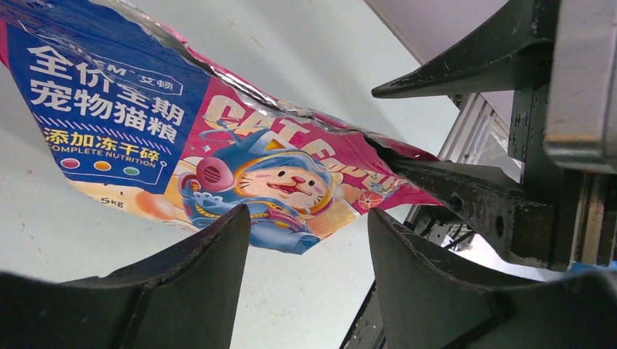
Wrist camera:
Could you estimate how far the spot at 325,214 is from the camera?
Around 26.1 centimeters
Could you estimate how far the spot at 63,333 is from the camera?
Around 4.3 centimeters
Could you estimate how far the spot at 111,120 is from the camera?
Around 20.0 centimeters
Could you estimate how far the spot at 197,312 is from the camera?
Around 8.3 centimeters
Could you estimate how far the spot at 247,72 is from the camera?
Around 47.2 centimeters
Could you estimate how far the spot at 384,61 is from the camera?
Around 60.9 centimeters
